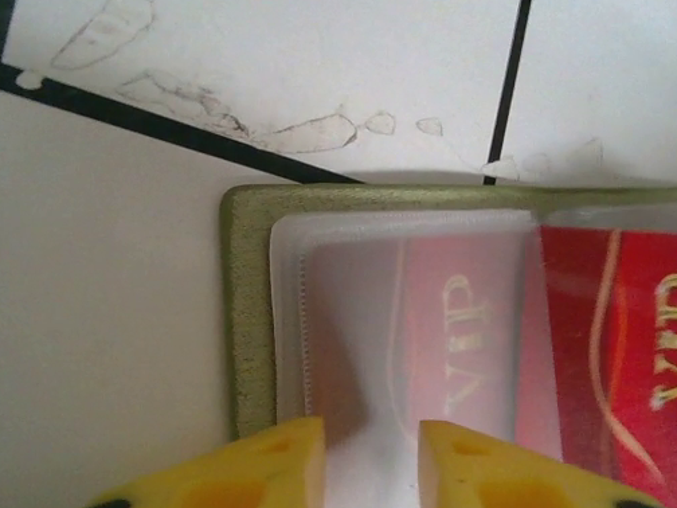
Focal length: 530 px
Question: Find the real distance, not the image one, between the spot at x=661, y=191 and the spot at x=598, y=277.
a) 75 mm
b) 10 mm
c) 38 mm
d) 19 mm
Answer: a)

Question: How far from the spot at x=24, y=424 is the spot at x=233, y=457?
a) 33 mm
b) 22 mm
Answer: a)

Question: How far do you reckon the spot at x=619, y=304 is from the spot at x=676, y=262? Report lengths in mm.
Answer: 15 mm.

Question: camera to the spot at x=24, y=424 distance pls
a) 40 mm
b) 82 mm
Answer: b)

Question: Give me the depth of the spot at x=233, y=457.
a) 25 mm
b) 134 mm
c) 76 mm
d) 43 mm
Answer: c)

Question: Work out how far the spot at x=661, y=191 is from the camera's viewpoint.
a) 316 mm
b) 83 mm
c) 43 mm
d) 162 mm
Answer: d)

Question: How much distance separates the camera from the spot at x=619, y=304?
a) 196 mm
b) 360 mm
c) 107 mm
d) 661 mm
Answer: c)

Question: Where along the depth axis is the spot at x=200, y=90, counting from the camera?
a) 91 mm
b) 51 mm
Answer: a)

